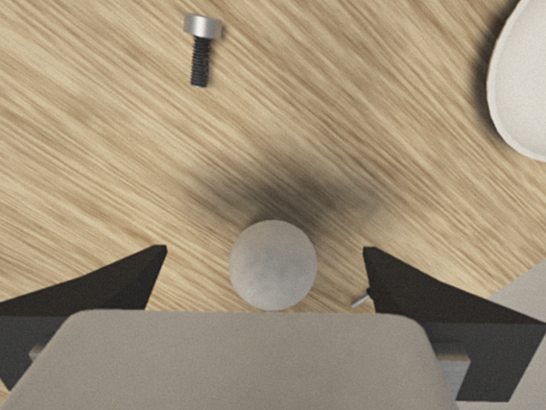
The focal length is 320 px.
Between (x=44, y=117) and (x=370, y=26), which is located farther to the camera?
(x=44, y=117)

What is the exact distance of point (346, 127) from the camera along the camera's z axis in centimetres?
19.4

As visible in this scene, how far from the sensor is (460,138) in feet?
0.635

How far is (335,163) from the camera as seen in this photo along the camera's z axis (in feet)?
0.672

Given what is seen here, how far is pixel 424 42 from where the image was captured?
0.562ft

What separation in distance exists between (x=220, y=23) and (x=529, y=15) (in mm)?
154

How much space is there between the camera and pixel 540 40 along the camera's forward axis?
16.4cm

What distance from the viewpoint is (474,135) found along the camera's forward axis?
192 mm

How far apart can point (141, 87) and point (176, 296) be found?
0.159m

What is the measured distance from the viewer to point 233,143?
0.202 m

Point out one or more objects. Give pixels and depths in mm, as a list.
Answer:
- ball (273, 265): 180 mm
- bowl (544, 71): 171 mm
- bolt (201, 48): 167 mm

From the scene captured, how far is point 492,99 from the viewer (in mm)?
159

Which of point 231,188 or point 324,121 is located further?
point 231,188

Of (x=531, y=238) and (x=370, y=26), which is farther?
(x=531, y=238)

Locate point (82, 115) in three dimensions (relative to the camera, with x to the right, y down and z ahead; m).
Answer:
(-0.116, -0.055, 0.199)

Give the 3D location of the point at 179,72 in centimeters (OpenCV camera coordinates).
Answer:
(-5.3, -7.6, 18.5)

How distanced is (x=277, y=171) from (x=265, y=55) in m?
0.069

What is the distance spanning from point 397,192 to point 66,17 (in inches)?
8.55
